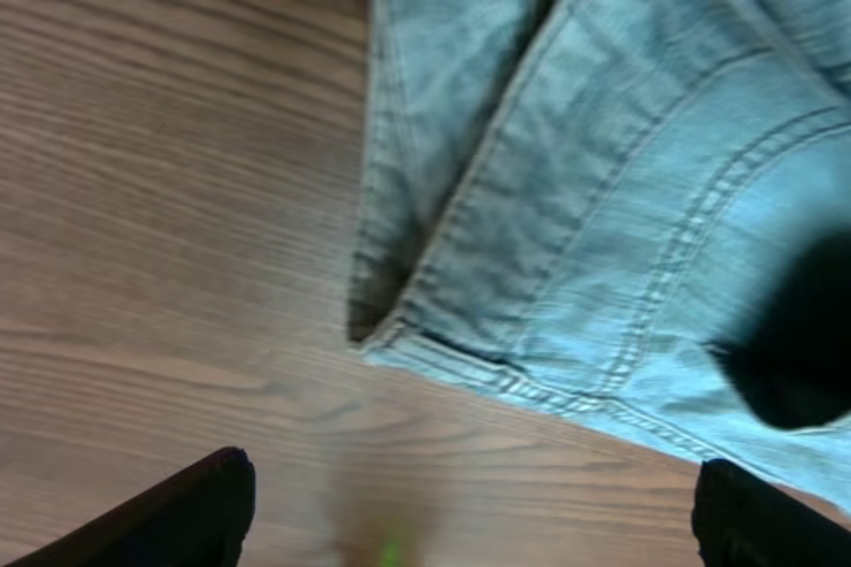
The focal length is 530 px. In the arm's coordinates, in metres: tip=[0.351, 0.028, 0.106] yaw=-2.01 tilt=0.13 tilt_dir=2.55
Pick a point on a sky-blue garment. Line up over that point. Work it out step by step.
Sky-blue garment: at (567, 235)
Going straight down, the gripper lands at: (482, 218)
Gap right in the image ≈ 0.030 m
Gap up in the image ≈ -0.005 m
Image right, in the arm's axes = (cos(yaw), sin(yaw)) = (cos(-2.01), sin(-2.01)) = (-0.425, -0.905)
Image up, in the arm's axes = (-sin(yaw), cos(yaw)) = (0.905, -0.425)
Move = gap right * image right + gap up * image up = 0.030 * (-0.425, -0.905) + (-0.005) * (0.905, -0.425) = (-0.017, -0.025) m
New position = tip + move = (0.351, 0.028) + (-0.017, -0.025) = (0.334, 0.003) m
Length of the move = sqrt((-0.017)^2 + (-0.025)^2) = 0.030 m
Lined up before moving (within 0.02 m)? 0.030 >= 0.02, so no
